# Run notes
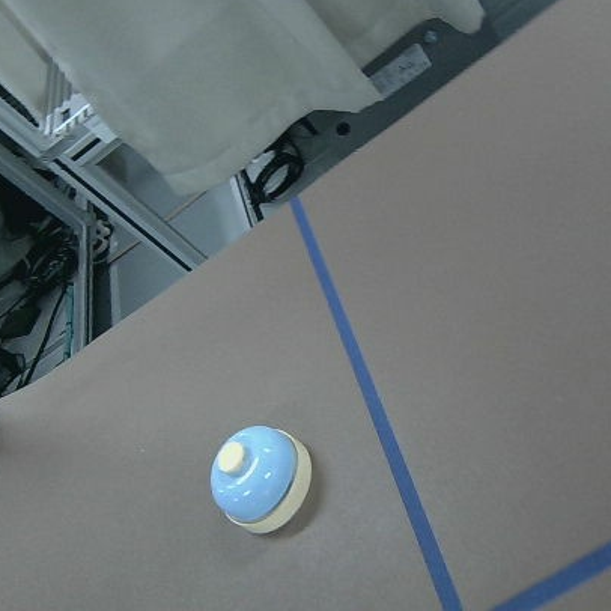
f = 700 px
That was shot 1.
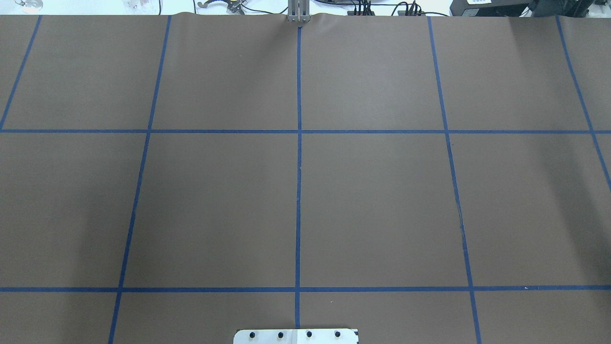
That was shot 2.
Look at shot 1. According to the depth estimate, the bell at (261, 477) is 43 cm from the camera.
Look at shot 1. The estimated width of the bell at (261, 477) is 6 cm.
